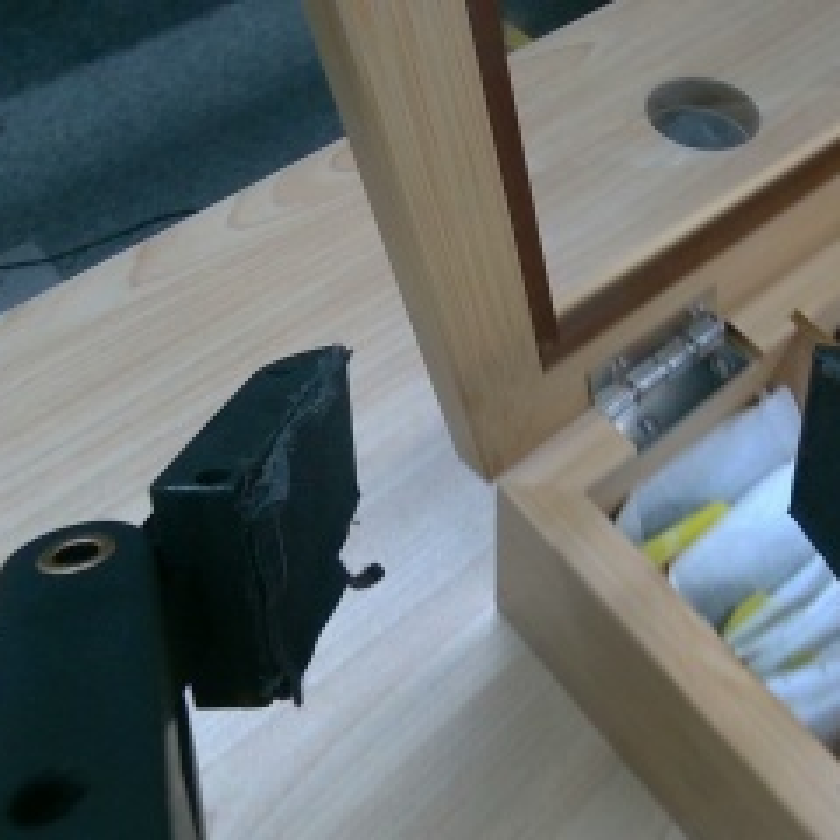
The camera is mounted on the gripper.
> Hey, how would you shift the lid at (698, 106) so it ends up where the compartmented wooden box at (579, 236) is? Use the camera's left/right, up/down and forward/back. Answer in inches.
left: 2.2 inches / down: 2.7 inches / back: 1.7 inches
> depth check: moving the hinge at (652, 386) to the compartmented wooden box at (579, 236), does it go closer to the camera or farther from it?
farther
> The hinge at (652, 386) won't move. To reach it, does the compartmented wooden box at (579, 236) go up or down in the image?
down
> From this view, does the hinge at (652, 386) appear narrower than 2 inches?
yes
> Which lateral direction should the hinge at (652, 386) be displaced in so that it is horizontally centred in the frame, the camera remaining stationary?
left
